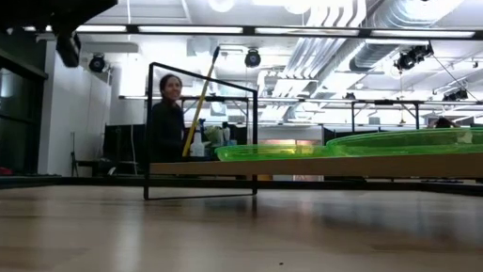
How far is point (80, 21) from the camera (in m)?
0.398
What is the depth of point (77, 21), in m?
0.396
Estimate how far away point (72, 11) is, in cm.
39.3
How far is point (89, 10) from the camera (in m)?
0.394
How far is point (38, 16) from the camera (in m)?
0.381
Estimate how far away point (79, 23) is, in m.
0.400
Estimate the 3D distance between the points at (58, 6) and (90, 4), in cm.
3.6
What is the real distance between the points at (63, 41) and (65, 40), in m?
0.003
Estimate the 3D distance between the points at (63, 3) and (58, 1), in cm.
0.5
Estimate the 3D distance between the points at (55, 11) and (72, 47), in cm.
6.4
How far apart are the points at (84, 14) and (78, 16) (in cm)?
0.7
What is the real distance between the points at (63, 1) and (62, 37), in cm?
7.8
